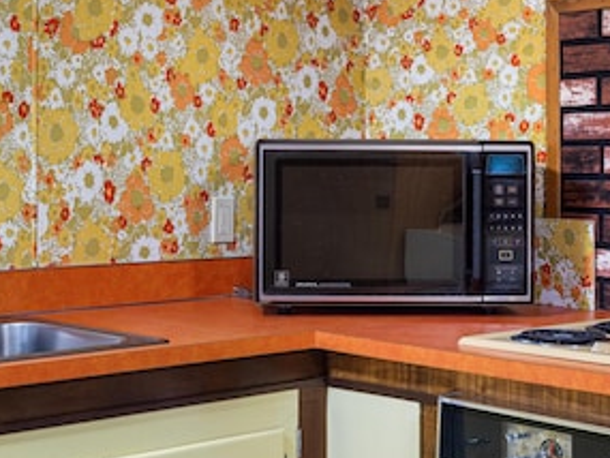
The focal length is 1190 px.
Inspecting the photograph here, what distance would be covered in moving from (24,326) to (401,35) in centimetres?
129

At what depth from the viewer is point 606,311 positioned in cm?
270

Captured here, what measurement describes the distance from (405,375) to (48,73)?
40.9 inches

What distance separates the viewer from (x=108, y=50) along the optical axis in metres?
2.70

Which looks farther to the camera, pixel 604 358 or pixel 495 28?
pixel 495 28

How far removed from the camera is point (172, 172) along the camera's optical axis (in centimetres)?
285

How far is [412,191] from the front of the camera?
259 centimetres

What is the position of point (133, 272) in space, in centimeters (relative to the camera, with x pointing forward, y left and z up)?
(276, 40, -10)

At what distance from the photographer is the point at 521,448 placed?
203cm

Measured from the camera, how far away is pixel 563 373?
6.37 feet

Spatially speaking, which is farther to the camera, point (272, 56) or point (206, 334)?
point (272, 56)

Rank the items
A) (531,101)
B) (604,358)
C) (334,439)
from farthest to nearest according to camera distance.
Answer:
(531,101) > (334,439) > (604,358)

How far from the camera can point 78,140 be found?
266cm

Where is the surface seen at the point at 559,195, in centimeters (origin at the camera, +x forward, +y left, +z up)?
(277, -59, 8)

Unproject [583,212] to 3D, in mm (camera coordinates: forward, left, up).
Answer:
(2732, -634, 37)

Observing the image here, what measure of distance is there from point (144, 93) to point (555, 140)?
97cm

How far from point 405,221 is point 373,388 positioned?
444 millimetres

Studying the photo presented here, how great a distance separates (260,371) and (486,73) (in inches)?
41.9

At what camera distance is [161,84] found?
2.82 metres

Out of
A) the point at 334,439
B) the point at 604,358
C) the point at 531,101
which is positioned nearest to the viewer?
the point at 604,358

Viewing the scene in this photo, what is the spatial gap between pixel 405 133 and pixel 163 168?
2.24ft

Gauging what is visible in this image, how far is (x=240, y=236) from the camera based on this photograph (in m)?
2.99

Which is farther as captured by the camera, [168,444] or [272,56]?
[272,56]
